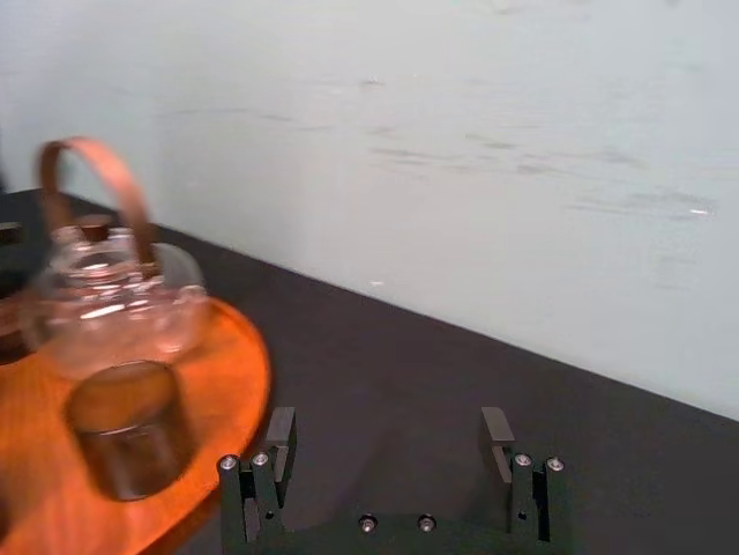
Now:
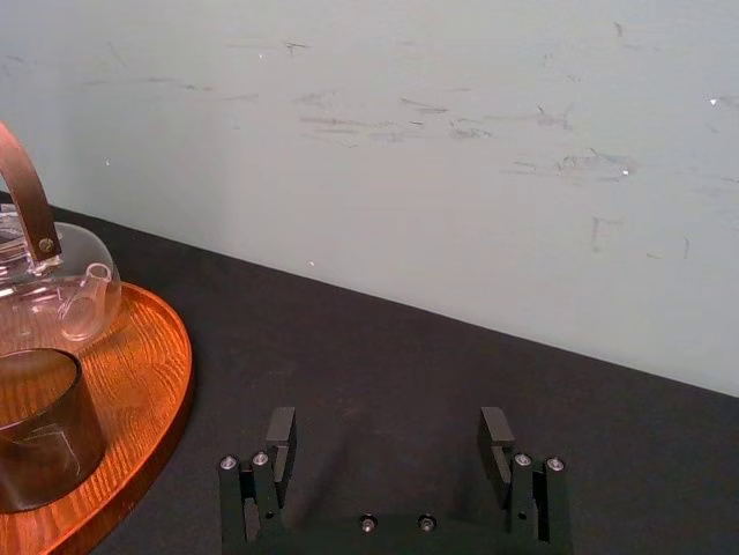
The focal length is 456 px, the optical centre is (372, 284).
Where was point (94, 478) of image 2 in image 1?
[186, 477]
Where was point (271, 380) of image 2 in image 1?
[338, 398]
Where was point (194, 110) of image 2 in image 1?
[275, 139]
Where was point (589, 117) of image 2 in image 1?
[661, 156]
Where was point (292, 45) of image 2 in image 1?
[368, 83]
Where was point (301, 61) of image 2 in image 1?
[376, 97]
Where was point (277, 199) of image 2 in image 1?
[348, 223]
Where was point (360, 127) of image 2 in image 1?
[430, 159]
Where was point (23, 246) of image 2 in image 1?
[133, 268]
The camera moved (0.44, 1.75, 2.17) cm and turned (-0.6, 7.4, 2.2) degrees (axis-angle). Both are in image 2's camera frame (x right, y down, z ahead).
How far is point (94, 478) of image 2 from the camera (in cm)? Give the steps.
Same point in image 1: (186, 477)
Lens distortion: small
Without the rotation = (186, 477) rotated by (0.6, -7.4, -2.2) degrees = (122, 492)
Disparity in x = 122 - 94 = 28 px
Pixels from centre = 122 - 372 = -250 px
Depth = (focal length * move right - pixels from centre * move ahead) / disparity = (456 * 0.44 - (-250) * 2.17) / 28 = (200.64 - (-542.5)) / 28 = 743.14 / 28 = 26.5 cm
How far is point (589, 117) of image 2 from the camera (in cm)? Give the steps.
Same point in image 1: (661, 156)
Lens distortion: small
Without the rotation = (661, 156) rotated by (0.6, -7.4, -2.2) degrees = (580, 150)
Disparity in y = 150 - 117 = 33 px
Pixels from centre = 150 - 284 = -134 px
Depth = (focal length * move down - pixels from centre * move ahead) / disparity = (456 * 1.75 - (-134) * 2.17) / 33 = (798 - (-290.78)) / 33 = 1088.78 / 33 = 33.0 cm
